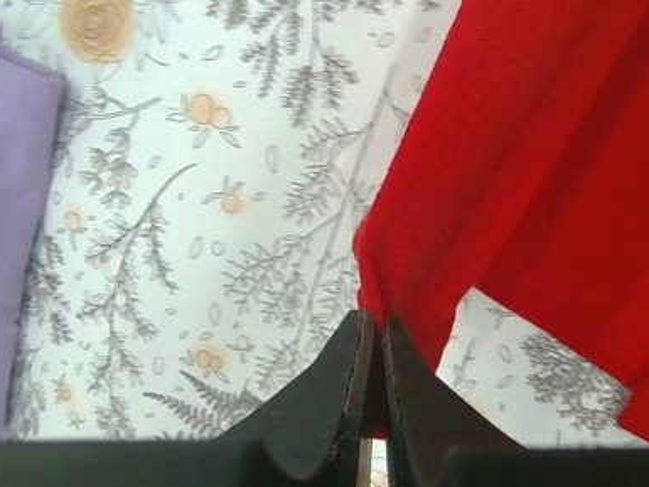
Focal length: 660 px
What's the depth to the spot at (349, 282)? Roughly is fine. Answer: 28 centimeters
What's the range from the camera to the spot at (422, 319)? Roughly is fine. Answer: 15 centimeters
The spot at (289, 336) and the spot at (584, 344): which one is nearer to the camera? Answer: the spot at (584, 344)
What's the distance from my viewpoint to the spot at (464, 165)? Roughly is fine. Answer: 16 centimeters
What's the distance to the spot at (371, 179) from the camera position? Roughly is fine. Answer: 27 centimeters
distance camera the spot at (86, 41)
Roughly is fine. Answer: 31 centimeters
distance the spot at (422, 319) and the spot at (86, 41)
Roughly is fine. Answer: 23 centimeters
